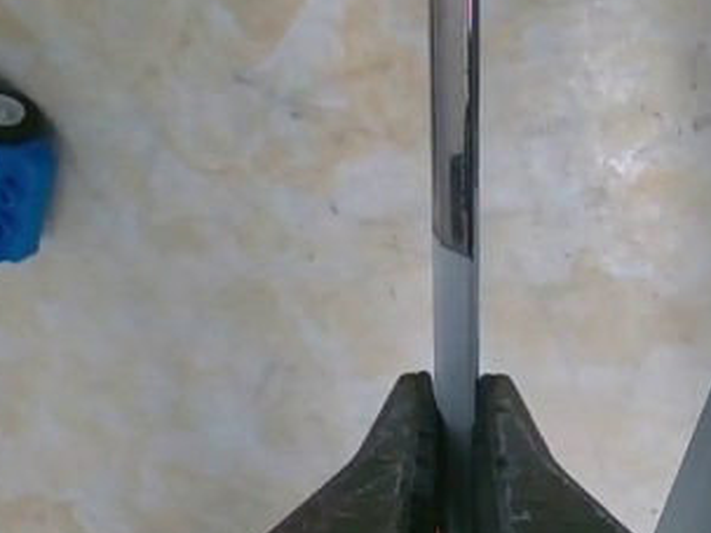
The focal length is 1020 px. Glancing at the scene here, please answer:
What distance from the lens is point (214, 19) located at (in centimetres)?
29.9

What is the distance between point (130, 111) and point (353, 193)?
8.7 cm

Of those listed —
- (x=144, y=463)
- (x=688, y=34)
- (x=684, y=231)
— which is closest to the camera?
(x=688, y=34)

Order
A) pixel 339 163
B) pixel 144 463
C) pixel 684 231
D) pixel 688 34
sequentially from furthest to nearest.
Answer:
pixel 144 463
pixel 339 163
pixel 684 231
pixel 688 34

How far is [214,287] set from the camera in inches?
13.95

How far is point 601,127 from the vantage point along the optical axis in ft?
0.793

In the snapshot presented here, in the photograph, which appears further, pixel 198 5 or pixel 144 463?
pixel 144 463

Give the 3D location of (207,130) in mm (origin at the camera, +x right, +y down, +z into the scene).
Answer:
(-44, -42, 321)

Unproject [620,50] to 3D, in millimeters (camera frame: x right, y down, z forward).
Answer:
(62, -50, 230)

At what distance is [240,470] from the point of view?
396 millimetres

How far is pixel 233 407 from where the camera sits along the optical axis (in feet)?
1.245

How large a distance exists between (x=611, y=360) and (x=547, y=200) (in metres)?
0.048

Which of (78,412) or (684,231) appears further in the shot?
(78,412)

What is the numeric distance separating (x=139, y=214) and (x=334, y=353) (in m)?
0.084

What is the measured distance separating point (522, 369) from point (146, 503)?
0.218 metres

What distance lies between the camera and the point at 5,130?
352 mm

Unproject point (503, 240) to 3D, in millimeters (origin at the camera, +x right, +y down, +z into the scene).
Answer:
(41, -7, 275)

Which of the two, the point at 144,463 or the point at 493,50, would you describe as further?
the point at 144,463

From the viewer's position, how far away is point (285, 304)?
0.338 m

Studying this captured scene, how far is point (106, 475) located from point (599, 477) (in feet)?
0.791

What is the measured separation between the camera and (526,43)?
0.244 m

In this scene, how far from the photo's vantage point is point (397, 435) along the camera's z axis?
11.4cm

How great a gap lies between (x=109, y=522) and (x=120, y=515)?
0.039ft
